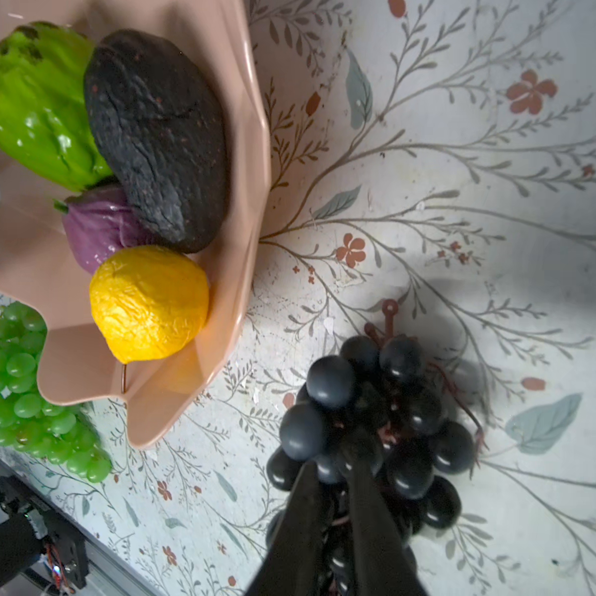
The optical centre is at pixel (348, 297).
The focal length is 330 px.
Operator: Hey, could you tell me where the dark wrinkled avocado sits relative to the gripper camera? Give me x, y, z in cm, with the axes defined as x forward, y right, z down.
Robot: [14.0, -7.6, -6.8]
